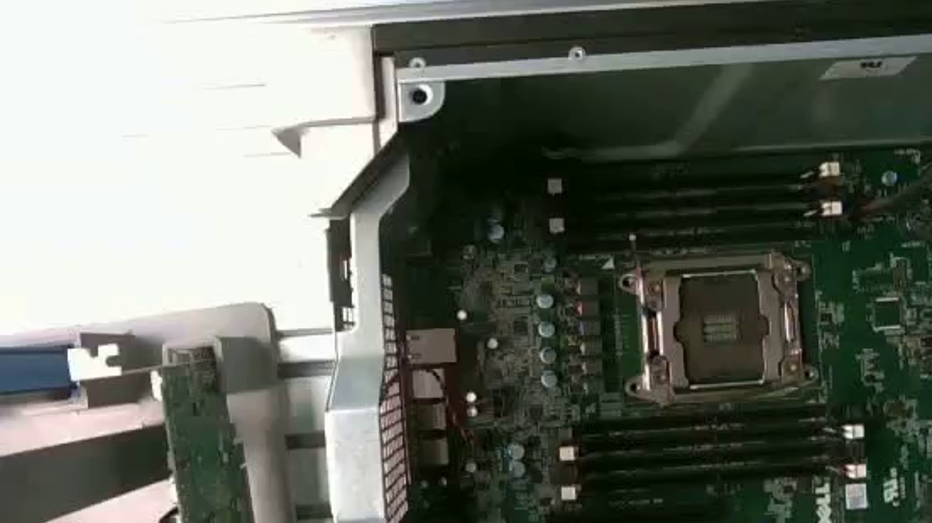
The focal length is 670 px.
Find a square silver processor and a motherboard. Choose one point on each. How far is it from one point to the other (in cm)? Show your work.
Square silver processor: pixel (719, 329), depth ~ 35.3 cm
Motherboard: pixel (694, 373), depth ~ 35.2 cm
Offset in the image plane ~ 2.7 cm
Depth offset = 35.3 - 35.2 = 0.1 cm
Distance = sqrt(offset in the image plane**2 + depth offset**2) = sqrt(2.7**2 + 0.1**2) = 2.7 cm
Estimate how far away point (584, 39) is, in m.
0.21
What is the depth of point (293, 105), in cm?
20.7
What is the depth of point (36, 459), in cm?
26.5
